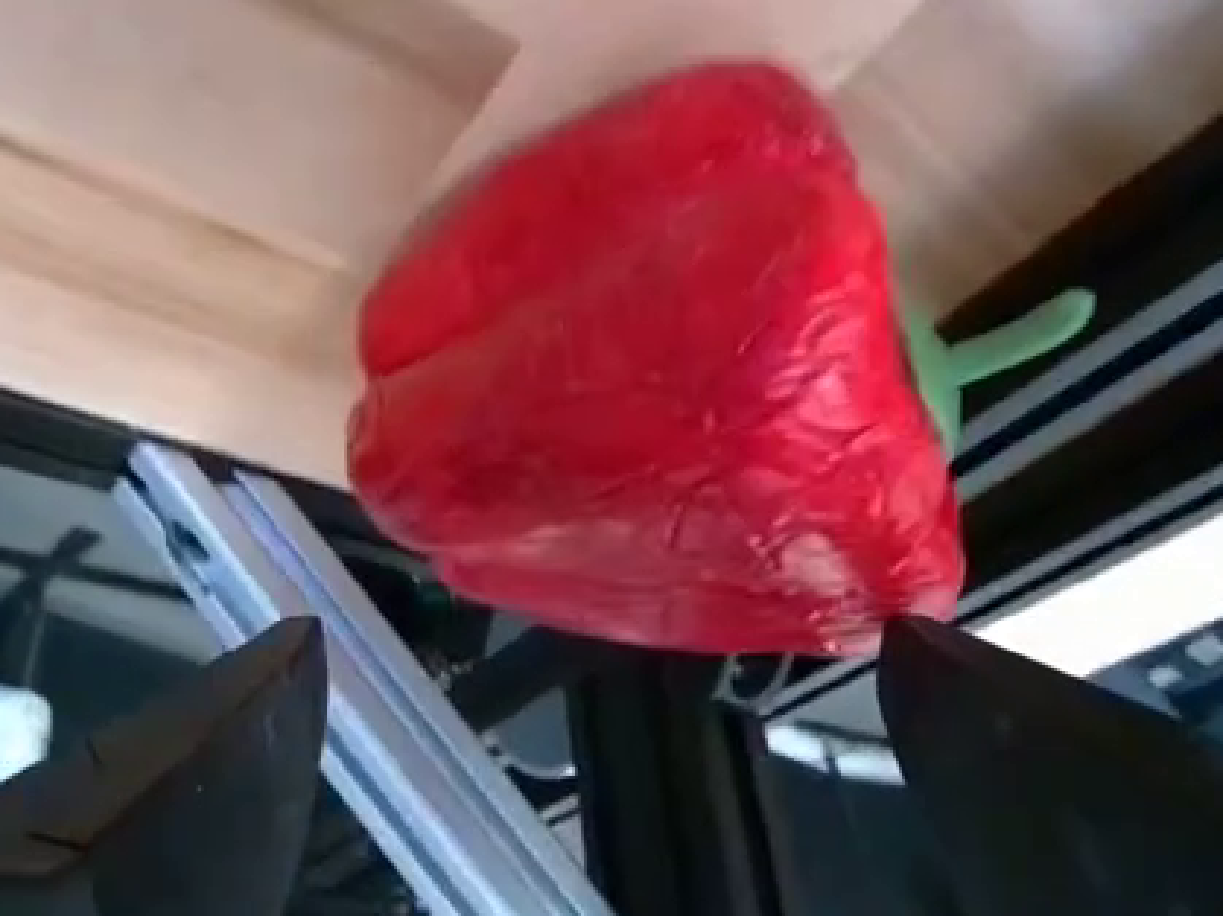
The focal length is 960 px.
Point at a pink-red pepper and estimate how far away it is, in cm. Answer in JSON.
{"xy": [649, 363], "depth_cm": 10.5}
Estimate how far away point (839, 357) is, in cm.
9.9
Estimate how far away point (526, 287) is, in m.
0.121
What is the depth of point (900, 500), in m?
0.103
